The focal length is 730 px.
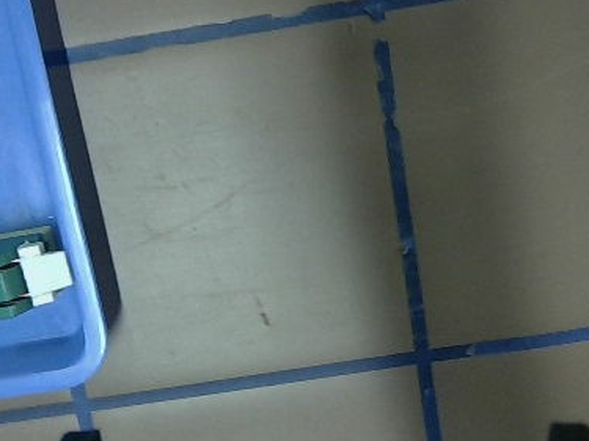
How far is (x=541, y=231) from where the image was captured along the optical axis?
1.593 ft

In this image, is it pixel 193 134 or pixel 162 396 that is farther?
pixel 162 396

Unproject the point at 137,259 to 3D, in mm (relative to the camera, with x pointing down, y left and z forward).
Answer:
(26, 105, 483)

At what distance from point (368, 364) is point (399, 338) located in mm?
29

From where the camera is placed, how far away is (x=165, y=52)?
445 millimetres

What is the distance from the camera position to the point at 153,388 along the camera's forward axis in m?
0.51

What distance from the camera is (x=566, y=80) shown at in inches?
18.01

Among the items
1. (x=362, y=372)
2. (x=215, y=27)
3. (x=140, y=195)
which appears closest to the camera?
(x=215, y=27)

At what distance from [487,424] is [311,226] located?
19.2 cm

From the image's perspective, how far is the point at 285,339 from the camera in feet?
1.65

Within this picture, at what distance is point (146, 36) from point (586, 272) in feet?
1.07

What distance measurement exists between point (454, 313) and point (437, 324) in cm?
1.4

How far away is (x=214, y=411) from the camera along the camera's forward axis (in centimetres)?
51.7

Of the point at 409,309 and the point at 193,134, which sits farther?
the point at 409,309

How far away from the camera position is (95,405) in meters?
0.51

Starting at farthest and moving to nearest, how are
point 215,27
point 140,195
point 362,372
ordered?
point 362,372, point 140,195, point 215,27

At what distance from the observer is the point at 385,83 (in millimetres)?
454

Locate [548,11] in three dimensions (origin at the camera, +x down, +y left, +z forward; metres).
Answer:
(-0.128, -0.156, 0.445)

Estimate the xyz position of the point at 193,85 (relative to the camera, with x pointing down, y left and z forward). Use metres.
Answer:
(-0.085, 0.063, 0.451)

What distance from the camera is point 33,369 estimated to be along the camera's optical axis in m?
0.47

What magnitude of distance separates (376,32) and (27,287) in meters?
0.27

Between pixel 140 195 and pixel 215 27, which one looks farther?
pixel 140 195

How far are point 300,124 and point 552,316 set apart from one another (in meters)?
0.22
